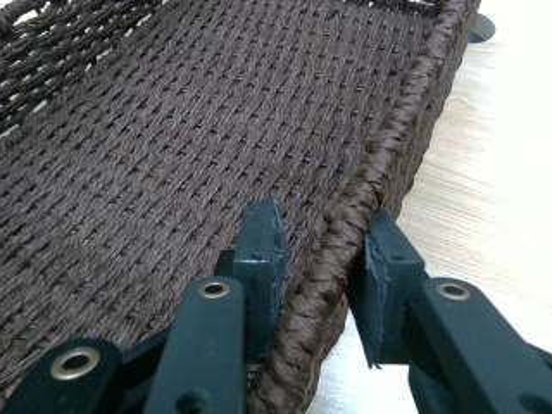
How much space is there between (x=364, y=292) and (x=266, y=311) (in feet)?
0.076

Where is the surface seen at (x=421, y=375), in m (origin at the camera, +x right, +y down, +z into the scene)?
(0.026, 0.030, 0.067)

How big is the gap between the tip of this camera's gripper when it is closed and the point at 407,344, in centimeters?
4.7

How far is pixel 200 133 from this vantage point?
236 mm

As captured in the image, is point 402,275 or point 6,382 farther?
point 6,382

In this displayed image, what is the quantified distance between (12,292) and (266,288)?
17.9cm

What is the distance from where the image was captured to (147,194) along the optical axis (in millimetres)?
218

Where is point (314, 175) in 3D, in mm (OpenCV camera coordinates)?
(22, -18, 210)

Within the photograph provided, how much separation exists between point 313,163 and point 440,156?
0.089 m

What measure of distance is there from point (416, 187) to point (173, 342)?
0.201 meters

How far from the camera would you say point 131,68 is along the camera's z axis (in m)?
0.276

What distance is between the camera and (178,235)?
0.663 ft

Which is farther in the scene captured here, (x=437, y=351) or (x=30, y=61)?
(x=30, y=61)

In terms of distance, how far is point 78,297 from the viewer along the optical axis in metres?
0.187

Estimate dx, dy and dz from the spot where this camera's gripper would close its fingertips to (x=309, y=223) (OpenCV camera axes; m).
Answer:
(0.007, 0.002, 0.084)

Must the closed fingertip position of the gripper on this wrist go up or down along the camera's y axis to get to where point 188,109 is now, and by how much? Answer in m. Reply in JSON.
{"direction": "up", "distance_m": 0.071}

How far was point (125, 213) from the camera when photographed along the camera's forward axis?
0.214 metres

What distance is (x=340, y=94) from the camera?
239 mm

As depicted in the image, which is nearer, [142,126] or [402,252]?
[402,252]

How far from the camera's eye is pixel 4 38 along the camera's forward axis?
0.754 ft

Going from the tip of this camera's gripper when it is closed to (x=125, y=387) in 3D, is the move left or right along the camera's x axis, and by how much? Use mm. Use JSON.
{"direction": "left", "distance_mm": 34}

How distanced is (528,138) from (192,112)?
8.75 inches

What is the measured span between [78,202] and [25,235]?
0.033m

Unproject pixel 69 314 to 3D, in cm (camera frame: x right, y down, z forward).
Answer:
(-10.0, 5.2, 18.2)

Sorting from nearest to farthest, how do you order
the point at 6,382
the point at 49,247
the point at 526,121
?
the point at 6,382 < the point at 49,247 < the point at 526,121

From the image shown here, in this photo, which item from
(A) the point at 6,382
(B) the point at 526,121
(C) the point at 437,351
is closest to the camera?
(C) the point at 437,351

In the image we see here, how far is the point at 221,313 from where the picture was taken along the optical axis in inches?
2.52
